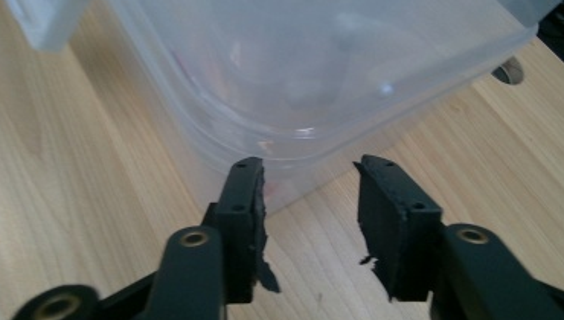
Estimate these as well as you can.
If I'm looking through this camera, how far away is the spot at pixel (479, 144)? It's roughly 27.6 cm from the lens.
Estimate how far from the lens the spot at pixel (188, 220) is. 19.6 cm, roughly.
What distance is the spot at pixel (96, 3) from the camera at? Around 24.9 cm.
How far away from the viewer does the spot at pixel (11, 218) sit? I'd say 17.6 cm.
Taking 50 cm as the threshold, is the spot at pixel (439, 107) beyond it from the camera? No.
